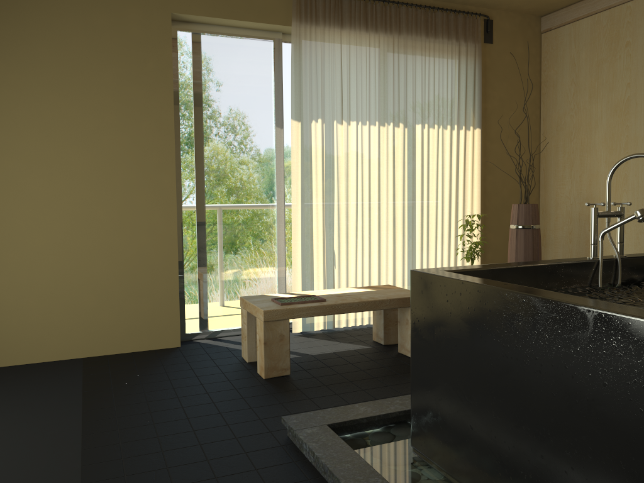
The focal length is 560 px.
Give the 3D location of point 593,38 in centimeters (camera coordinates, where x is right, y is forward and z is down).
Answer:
(222, 456, -159)

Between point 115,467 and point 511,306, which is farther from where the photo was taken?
point 115,467

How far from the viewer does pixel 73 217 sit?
3.63m

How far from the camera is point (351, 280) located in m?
4.39

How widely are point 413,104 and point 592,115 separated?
1.49 m

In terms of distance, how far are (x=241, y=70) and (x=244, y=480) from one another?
3.04 meters

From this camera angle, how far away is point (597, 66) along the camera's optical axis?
453 centimetres

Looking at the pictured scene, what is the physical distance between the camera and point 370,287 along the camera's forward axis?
13.0ft

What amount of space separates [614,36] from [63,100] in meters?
4.09

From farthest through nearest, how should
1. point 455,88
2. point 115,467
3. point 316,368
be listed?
point 455,88, point 316,368, point 115,467

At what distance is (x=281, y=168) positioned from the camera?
14.2 feet

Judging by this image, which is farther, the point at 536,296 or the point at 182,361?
the point at 182,361

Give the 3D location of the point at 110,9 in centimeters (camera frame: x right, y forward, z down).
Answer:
(-139, 366, -146)

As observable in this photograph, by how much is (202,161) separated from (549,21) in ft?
10.9

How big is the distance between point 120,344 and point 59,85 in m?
1.75

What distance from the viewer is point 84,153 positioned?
3.64m

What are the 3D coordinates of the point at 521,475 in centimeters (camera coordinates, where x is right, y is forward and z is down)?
(59, 164, 71)

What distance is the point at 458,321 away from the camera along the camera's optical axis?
190 cm

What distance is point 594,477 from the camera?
55.1 inches

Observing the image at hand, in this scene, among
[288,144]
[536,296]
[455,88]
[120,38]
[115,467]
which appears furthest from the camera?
[455,88]

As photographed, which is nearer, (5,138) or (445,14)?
(5,138)

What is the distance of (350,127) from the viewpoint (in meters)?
4.34

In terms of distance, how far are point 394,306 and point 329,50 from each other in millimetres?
2027
